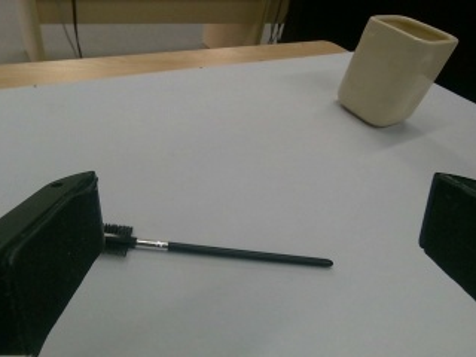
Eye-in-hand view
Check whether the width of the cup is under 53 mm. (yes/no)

No

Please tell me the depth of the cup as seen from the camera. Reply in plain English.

The cup lies at roughly 339 mm from the camera.

